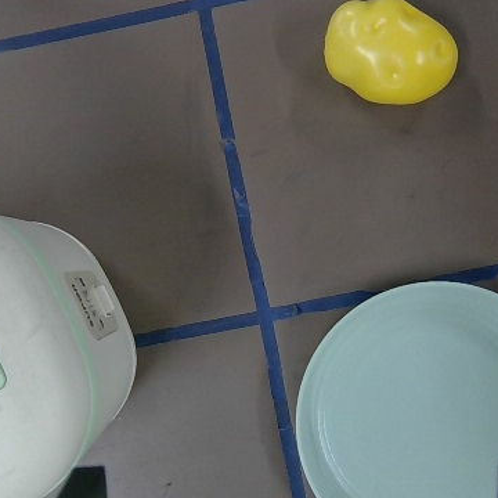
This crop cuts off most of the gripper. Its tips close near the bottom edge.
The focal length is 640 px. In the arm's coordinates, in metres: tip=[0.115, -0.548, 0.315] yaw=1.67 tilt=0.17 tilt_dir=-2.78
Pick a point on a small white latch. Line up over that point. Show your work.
Small white latch: pixel (90, 302)
Going straight down, the gripper lands at: (287, 350)
Gap right in the picture ≈ -0.118 m
Gap up in the picture ≈ 0.040 m
Picture right, in the arm's axes = (cos(yaw), sin(yaw)) = (cos(1.67), sin(1.67)) = (-0.099, 0.995)
Picture up, in the arm's axes = (-sin(yaw), cos(yaw)) = (-0.995, -0.099)
Move = gap right × picture right + gap up × picture up = -0.118 × (-0.099, 0.995) + 0.040 × (-0.995, -0.099) = (-0.028, -0.121) m
Goal = tip + move = (0.115, -0.548) + (-0.028, -0.121) = (0.087, -0.669) m
Distance to move = √((-0.028)² + (-0.121)²) = 0.124 m
Already lined up (within 0.02 m)? 0.124 ≥ 0.02, so no
